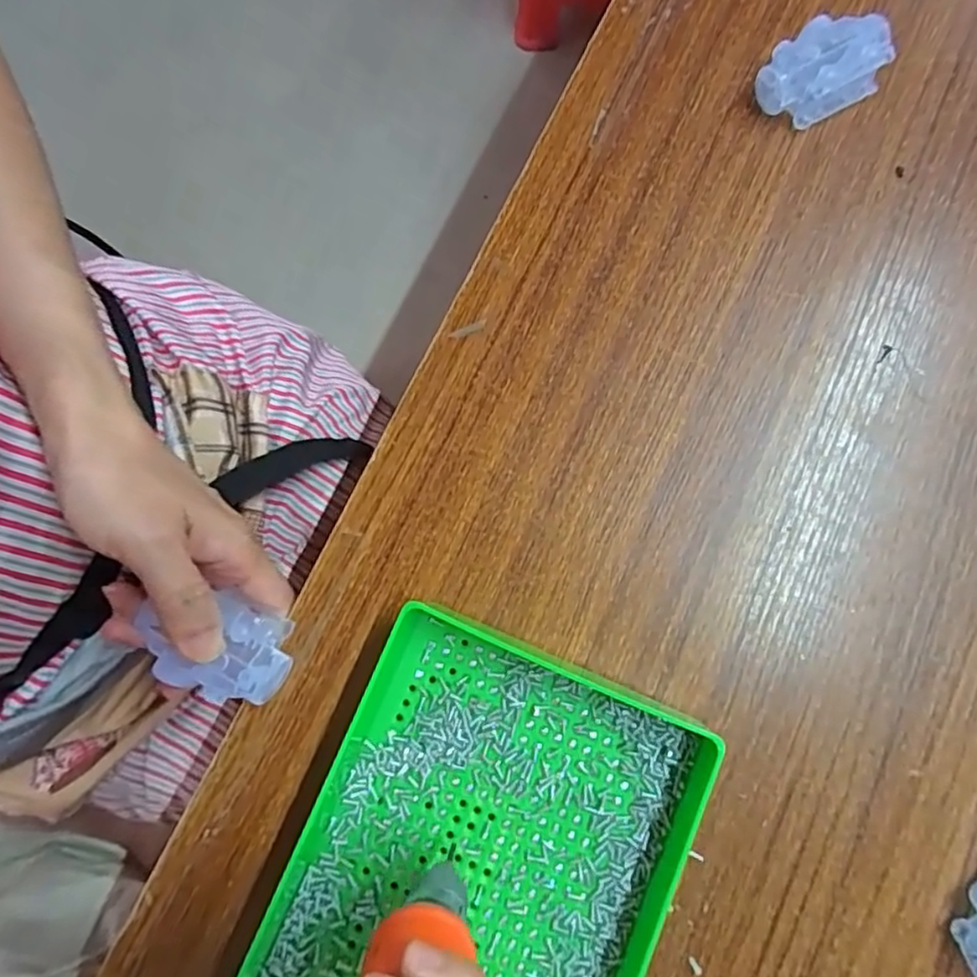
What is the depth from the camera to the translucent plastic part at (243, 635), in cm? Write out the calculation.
Edge pixels: (133, 626), (291, 626)
Actual span across the view ≈ 7.3 cm
Apparent span = 291 - 133 = 158 px
Focal length ≈ 620 px
Depth = focal length × actual span / apparent span = 620 × 7.3 / 158 = 28.6 cm
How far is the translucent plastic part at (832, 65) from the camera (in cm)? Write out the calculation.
Edge pixels: (755, 103), (891, 31)
Actual span across the view ≈ 8.3 cm
Apparent span = √((891 - 755)² + (103 - 31)²) = 154 px
Depth = focal length × actual span / apparent span = 620 × 8.3 / 154 = 33.4 cm
